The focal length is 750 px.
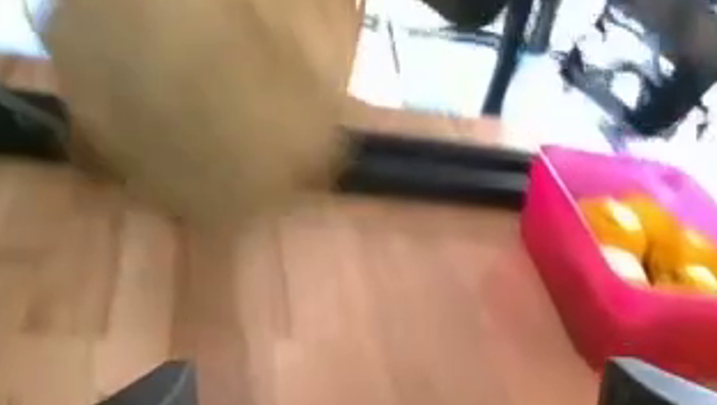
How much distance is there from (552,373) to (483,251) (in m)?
0.12

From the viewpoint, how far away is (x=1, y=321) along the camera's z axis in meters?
0.38

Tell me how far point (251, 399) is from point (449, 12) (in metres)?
0.25

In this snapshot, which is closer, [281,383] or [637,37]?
[637,37]

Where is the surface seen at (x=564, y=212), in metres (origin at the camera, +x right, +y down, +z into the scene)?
(0.135, 0.007, 0.493)

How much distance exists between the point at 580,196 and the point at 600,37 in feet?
1.33

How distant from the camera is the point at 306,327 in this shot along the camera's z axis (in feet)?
1.40

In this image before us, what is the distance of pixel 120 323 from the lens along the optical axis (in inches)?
15.70

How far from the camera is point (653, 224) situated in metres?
0.54

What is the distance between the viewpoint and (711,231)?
1.728 feet

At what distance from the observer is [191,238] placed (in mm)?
483

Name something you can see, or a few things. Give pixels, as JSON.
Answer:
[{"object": "bulb", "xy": [205, 56]}]

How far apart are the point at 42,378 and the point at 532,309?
0.992 ft

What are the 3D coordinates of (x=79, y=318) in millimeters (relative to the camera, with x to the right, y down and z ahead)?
(-150, 62, 394)

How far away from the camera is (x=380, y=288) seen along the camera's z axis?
47.8 cm

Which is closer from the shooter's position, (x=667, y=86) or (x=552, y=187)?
(x=667, y=86)

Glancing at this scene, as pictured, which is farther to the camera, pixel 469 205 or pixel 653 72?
pixel 469 205

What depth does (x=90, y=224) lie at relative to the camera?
0.47m
